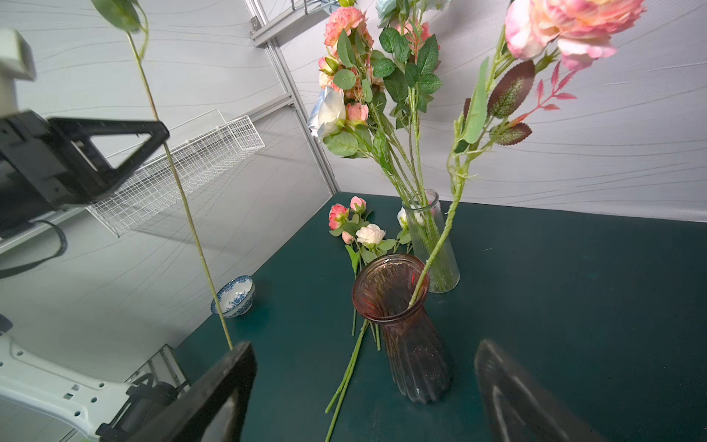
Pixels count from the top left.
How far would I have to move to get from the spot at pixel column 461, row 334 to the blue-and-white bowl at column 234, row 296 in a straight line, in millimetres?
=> 599 mm
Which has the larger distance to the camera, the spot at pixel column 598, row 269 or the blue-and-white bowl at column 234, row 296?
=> The blue-and-white bowl at column 234, row 296
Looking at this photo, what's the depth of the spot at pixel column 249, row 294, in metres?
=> 0.663 m
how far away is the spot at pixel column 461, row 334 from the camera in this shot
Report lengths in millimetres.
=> 451 mm
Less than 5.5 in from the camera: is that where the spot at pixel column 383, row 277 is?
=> No
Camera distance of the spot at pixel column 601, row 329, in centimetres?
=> 38.7 cm
